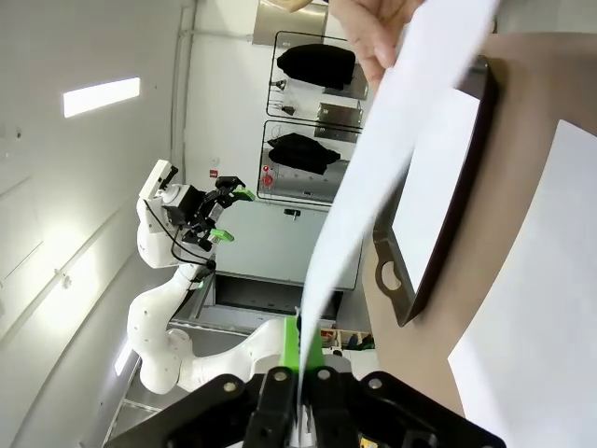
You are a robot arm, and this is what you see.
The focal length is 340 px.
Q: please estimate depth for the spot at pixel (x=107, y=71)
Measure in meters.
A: 2.33 metres
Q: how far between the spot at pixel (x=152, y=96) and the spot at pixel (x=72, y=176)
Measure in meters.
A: 1.49 metres
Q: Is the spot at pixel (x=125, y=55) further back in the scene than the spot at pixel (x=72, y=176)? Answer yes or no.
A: yes
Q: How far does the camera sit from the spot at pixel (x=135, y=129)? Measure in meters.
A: 3.03 metres
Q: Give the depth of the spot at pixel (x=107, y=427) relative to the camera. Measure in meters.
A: 2.59 metres
